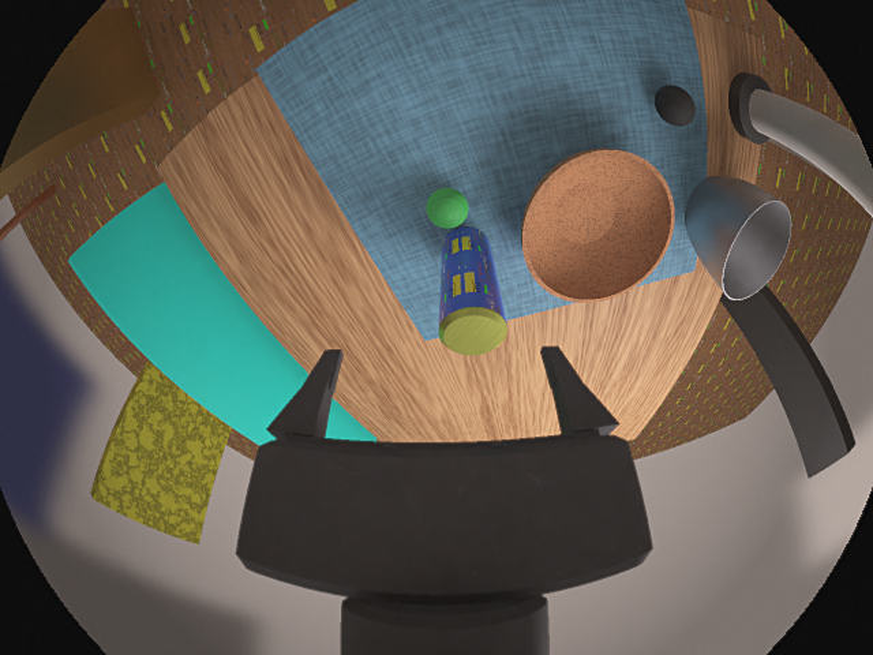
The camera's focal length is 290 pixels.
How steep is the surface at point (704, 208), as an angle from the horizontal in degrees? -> 79
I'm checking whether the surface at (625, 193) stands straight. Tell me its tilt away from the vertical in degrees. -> 58
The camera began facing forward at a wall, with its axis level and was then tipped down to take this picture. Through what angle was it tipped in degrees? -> 44
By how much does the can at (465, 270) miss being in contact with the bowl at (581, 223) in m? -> 0.029
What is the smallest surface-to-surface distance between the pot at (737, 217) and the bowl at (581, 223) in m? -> 0.047
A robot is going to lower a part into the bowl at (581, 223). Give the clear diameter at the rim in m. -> 0.158
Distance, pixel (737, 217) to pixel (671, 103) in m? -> 0.123
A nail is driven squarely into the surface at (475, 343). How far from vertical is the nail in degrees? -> 0
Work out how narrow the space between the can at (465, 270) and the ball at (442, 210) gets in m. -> 0.011
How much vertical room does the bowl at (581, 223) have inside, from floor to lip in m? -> 0.050
